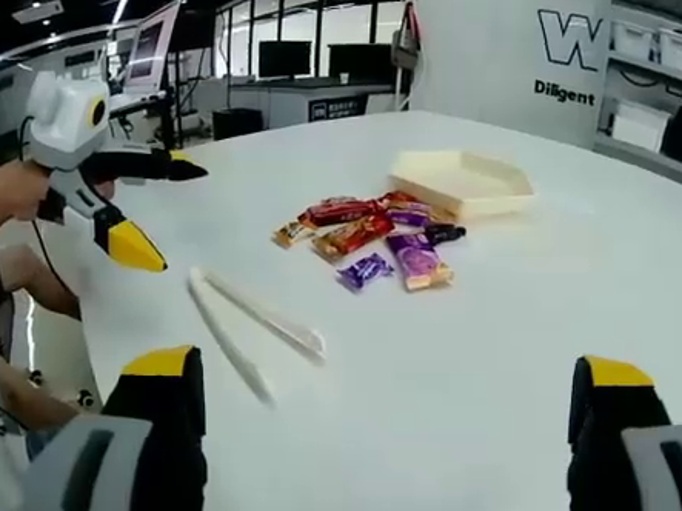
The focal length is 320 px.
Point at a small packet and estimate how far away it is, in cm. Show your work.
Position in the image: (373, 267)
Edges: (343, 282), (385, 262)
Apparent size = sqrt((385 - 343)**2 + (282 - 262)**2) = 47 px
Actual size ~ 4.0 cm
Distance = focal length * actual size / apparent size = 320 * 4.0 / 47 = 27.2 cm
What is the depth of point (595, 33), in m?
1.796
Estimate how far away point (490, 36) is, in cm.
226.9
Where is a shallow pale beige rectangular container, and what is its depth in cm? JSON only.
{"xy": [468, 183], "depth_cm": 46.8}
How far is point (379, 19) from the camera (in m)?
3.256
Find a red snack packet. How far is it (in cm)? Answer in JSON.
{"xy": [331, 245], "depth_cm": 29.2}
